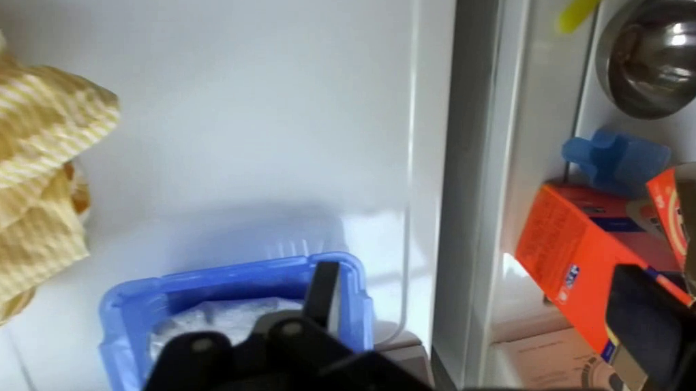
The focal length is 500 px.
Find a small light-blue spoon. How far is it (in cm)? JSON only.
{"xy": [617, 161], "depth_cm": 52.5}
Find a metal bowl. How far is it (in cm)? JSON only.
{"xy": [664, 50], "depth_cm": 46.1}
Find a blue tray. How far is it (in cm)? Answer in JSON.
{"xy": [232, 274], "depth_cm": 48.6}
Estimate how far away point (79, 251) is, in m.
0.418
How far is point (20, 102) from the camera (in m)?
0.333
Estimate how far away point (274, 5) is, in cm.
40.6
